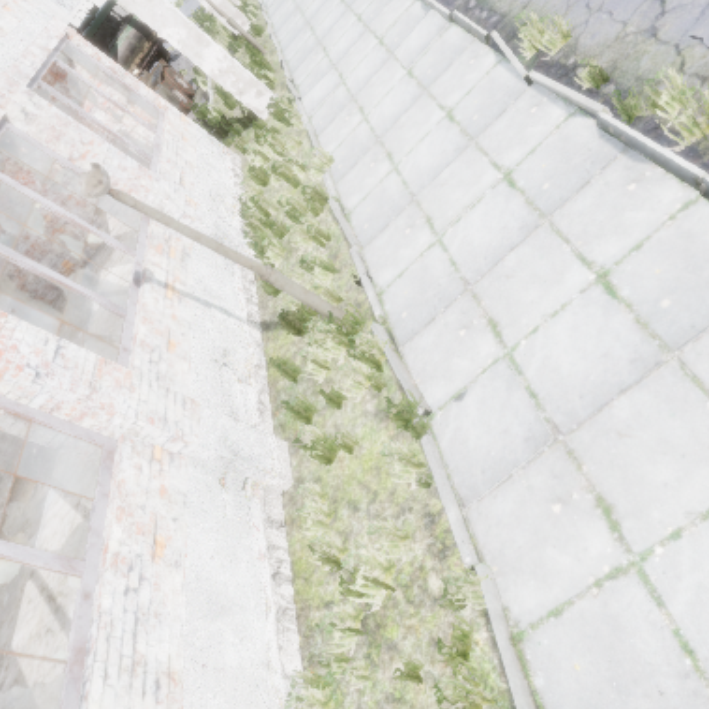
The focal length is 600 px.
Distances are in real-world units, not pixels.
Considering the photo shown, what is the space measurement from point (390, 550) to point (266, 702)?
4.87 feet

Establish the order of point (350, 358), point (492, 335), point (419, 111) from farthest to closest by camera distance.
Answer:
1. point (419, 111)
2. point (350, 358)
3. point (492, 335)

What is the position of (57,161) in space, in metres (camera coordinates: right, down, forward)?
(-4.09, -2.69, 8.16)

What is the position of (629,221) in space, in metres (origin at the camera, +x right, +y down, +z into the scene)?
(2.34, -1.14, 4.93)

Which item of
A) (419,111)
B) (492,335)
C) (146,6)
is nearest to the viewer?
(492,335)

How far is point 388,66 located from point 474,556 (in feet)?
27.6

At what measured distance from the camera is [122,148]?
12.6m

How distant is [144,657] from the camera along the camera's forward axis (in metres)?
4.51

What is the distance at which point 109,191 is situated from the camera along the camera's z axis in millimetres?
5193

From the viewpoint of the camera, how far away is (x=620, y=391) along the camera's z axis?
4368 mm

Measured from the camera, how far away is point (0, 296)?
47.4ft

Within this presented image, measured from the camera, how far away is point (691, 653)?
3.44m

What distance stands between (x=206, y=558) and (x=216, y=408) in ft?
6.17

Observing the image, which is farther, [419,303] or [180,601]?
[419,303]

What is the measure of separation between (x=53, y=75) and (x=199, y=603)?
35.6ft

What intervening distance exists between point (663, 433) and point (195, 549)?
3.91 m

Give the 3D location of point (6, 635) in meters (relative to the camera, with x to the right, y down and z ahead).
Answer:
(-3.99, 3.19, 7.35)

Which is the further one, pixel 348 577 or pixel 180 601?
pixel 348 577

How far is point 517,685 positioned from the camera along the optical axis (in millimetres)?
3922

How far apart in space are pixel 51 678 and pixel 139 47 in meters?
28.7

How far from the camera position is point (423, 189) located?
7.37 metres

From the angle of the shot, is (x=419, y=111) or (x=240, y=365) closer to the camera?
(x=240, y=365)

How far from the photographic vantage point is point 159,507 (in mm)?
5445
